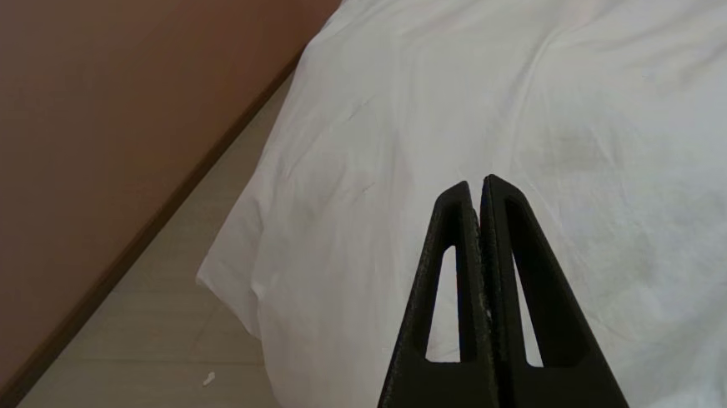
[request] Estimate the distance that separates the spot at pixel (376,246) and the spot at pixel (407,264). Answer in metres. Just the number.
[reply] 0.035
[request] what is distance of the spot at pixel (376,246) to the camera
Answer in metres. Just the number.
[reply] 0.406
[request] Kindly provide the distance between the spot at pixel (648,12) and the pale floor located at (145,407). Answer in metres. Just the number.
[reply] 1.019
